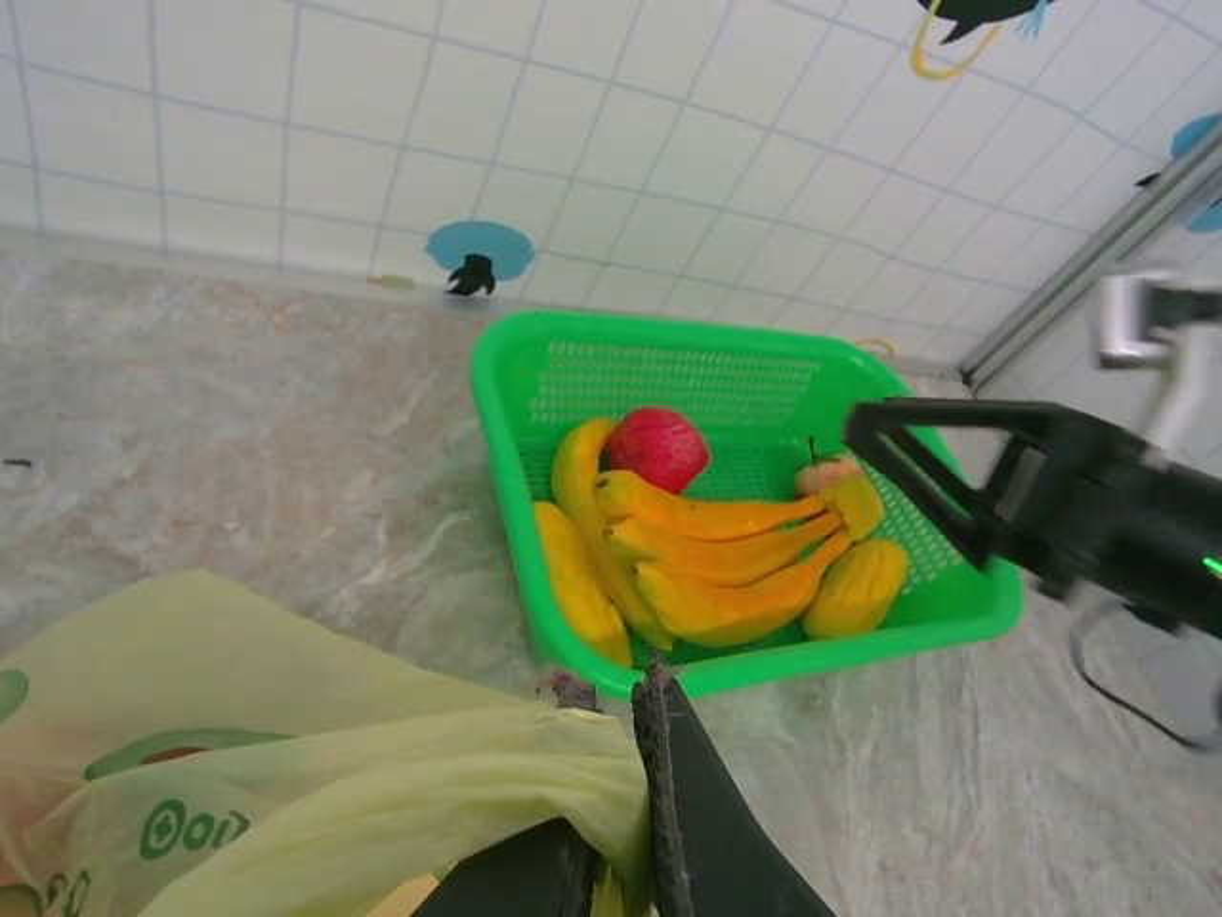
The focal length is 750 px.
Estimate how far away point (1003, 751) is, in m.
0.556
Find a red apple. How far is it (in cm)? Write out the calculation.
Position in the image: (655, 444)
Edges: (617, 428), (705, 464)
Apparent span = √((705 - 617)² + (464 - 428)²) = 95 px
Physical span ≈ 6.7 cm
Depth = focal length × physical span / apparent span = 750 × 6.7 / 95 = 52.9 cm
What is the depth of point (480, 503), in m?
0.510
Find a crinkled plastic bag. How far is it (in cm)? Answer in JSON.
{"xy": [184, 648], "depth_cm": 31.1}
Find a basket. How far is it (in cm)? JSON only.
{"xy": [757, 390], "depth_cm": 60.3}
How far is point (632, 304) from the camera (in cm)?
71.9
